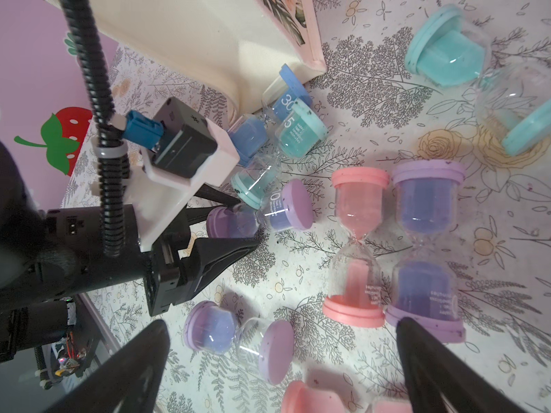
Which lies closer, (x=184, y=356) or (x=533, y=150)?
(x=533, y=150)

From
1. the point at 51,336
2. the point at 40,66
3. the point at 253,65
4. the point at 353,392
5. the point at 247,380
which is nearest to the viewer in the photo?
the point at 353,392

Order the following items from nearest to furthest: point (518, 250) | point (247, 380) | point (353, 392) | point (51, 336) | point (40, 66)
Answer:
point (518, 250) < point (353, 392) < point (247, 380) < point (51, 336) < point (40, 66)

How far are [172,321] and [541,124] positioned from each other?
14.76 inches

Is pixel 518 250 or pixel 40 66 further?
pixel 40 66

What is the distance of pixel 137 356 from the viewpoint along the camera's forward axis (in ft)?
0.26

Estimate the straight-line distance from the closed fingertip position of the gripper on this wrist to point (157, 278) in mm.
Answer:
99

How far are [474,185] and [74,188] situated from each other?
712 mm

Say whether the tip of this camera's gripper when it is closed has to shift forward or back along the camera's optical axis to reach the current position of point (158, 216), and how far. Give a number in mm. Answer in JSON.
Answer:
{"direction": "forward", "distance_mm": 51}

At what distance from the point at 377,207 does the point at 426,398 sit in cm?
11.0

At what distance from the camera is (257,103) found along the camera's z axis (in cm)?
28.0

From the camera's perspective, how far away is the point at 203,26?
8.48 inches

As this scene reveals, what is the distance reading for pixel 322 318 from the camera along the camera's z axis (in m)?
0.20

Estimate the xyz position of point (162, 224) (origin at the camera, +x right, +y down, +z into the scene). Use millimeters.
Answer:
(-71, 10, 149)

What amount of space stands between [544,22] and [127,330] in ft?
1.76

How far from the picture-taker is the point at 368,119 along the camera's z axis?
0.21 metres

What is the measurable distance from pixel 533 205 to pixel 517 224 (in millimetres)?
14

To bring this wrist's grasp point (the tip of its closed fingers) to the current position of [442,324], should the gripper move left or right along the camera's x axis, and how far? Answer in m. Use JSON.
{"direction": "right", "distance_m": 0.092}

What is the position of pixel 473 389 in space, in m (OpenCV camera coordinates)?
(0.052, 0.045, 0.060)

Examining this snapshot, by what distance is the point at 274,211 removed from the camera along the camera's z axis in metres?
0.20

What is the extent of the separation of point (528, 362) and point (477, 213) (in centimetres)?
8.7

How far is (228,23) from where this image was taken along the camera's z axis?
217 mm

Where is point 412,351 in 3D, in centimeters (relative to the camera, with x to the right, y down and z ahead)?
(5.1, 5.0, 8.5)

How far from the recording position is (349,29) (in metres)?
0.24

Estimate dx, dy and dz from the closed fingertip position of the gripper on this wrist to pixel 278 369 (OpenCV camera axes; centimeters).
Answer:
(0.0, 7.5, 9.5)

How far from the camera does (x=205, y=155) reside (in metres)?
0.13

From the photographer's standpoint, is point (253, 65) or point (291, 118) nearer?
point (291, 118)
